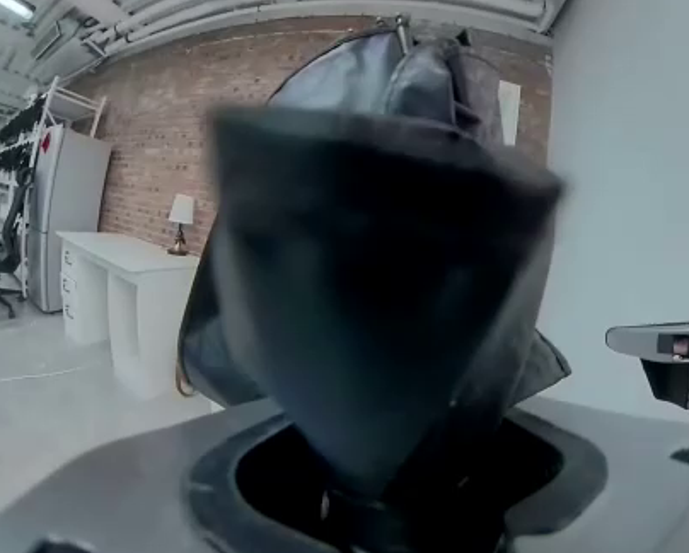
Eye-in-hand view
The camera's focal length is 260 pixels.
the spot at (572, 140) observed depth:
86.9 cm
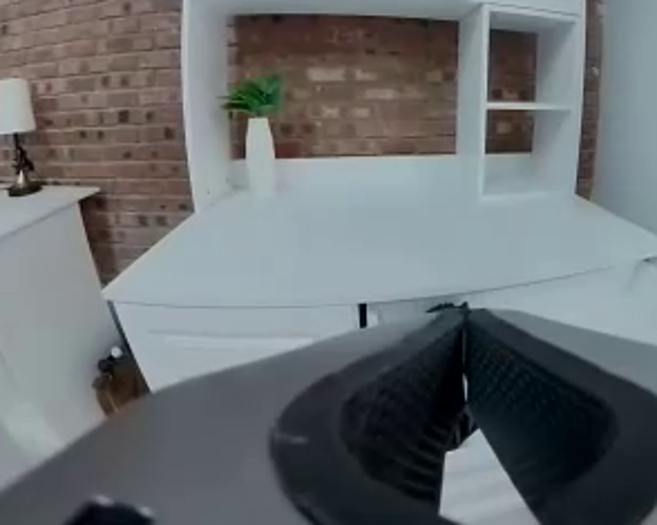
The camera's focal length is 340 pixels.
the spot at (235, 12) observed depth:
83.0 cm
